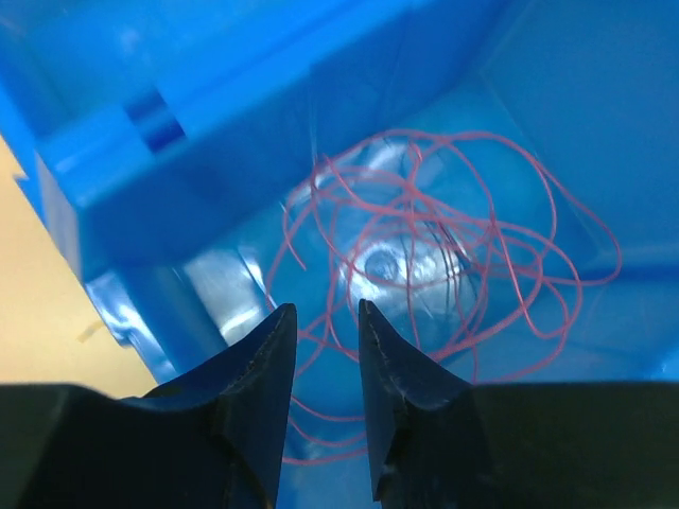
(1) teleop check: sideways distance from claw to the blue bin @ [212, 106], in mm? A rough figure will do. Tell me briefly.
Solution: I'd say 32 mm to the left.
